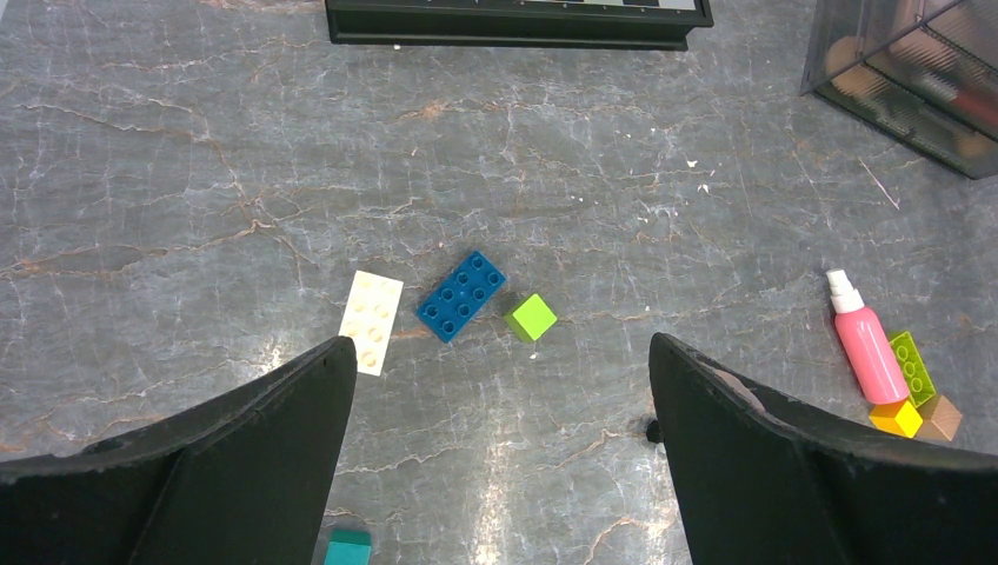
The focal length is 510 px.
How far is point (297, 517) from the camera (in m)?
0.106
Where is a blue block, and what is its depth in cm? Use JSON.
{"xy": [476, 279], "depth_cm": 36.5}
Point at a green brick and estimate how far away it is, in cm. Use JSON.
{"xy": [903, 344], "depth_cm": 46.8}
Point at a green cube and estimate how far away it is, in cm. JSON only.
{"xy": [531, 317], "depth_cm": 35.7}
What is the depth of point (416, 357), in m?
0.353
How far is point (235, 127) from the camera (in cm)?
34.0
